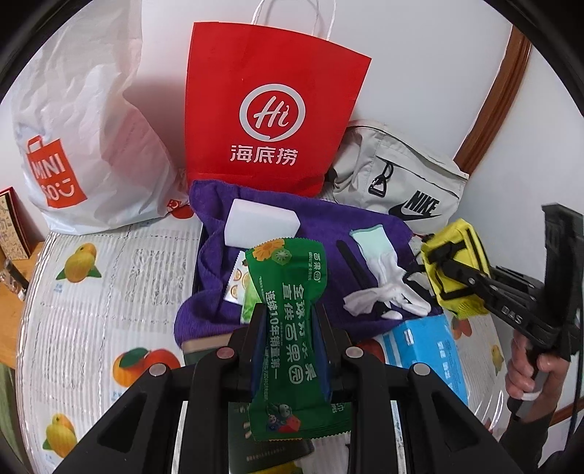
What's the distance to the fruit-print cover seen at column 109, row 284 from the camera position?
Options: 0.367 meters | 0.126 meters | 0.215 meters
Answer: 0.215 meters
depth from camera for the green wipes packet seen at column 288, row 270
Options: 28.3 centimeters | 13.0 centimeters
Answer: 13.0 centimeters
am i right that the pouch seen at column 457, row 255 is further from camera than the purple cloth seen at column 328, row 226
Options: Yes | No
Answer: No
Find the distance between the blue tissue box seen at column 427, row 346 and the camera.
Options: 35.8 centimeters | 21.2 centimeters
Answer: 21.2 centimeters
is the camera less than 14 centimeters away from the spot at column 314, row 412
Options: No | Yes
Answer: Yes
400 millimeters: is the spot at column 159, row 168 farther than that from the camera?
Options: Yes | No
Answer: No
